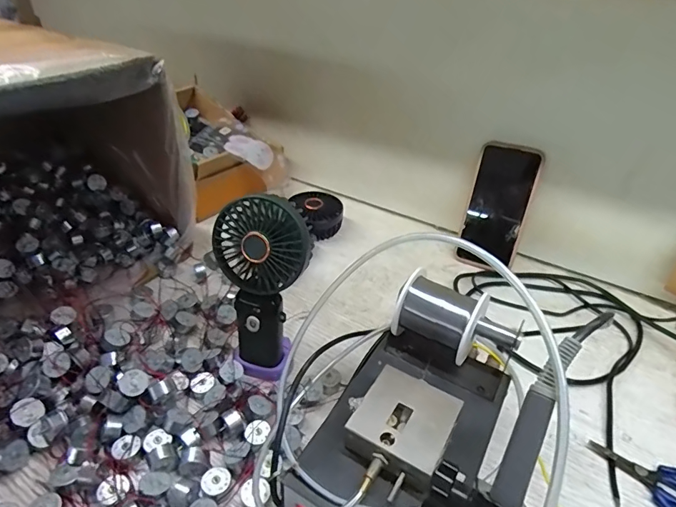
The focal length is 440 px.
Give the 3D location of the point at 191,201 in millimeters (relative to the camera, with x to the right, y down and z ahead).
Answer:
(-189, -67, 561)

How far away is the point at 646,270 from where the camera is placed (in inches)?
21.17

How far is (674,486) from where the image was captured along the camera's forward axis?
36.2 centimetres

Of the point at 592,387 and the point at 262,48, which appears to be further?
the point at 262,48

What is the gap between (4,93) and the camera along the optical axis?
332 mm

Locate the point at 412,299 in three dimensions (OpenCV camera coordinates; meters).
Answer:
(0.062, 0.038, 0.363)

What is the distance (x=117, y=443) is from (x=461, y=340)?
0.294 m

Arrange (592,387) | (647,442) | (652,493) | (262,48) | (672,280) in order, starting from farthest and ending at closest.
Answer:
1. (262,48)
2. (672,280)
3. (592,387)
4. (647,442)
5. (652,493)

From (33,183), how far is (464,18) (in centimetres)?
58.0

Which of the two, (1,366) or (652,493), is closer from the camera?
(652,493)

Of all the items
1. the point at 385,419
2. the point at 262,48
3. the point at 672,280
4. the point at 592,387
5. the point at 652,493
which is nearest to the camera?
the point at 385,419

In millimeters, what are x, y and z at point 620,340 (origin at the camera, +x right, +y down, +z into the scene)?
(325, 100, 501)

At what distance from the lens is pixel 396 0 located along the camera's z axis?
0.565 metres

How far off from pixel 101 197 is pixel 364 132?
38.9cm

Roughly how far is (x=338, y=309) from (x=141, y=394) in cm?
22.9

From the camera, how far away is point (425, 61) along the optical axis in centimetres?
60.0

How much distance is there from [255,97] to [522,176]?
1.621 ft

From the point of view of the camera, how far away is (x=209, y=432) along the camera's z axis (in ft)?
1.229

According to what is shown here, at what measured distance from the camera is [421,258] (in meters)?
0.608

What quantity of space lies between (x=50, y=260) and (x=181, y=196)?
0.159 meters

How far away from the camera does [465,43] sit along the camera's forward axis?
0.574 m

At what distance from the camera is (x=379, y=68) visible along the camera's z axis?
636 millimetres

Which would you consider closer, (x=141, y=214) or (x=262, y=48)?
(x=141, y=214)
